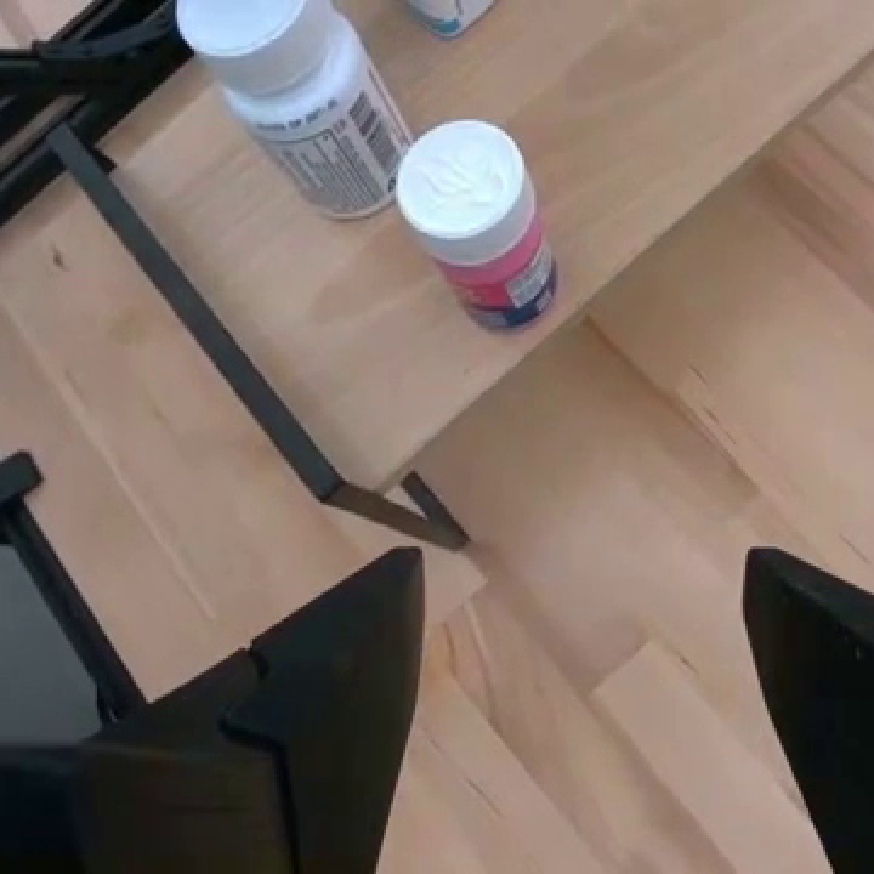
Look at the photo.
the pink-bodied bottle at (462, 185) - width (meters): 0.035
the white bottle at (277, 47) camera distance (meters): 0.234
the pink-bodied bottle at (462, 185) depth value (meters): 0.226
